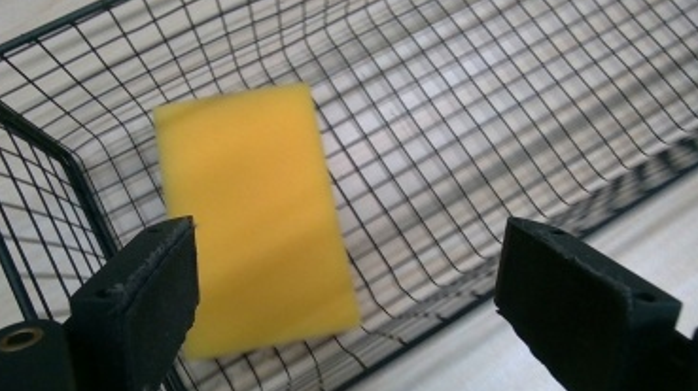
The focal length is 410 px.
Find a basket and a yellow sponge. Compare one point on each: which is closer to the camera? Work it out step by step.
Basket: at (513, 101), depth ≈ 21.6 cm
Yellow sponge: at (241, 150), depth ≈ 17.1 cm
Depths: 17.1 < 21.6
Answer: yellow sponge
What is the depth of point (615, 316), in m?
0.06
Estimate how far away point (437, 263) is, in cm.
19.6
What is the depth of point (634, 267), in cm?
19.7
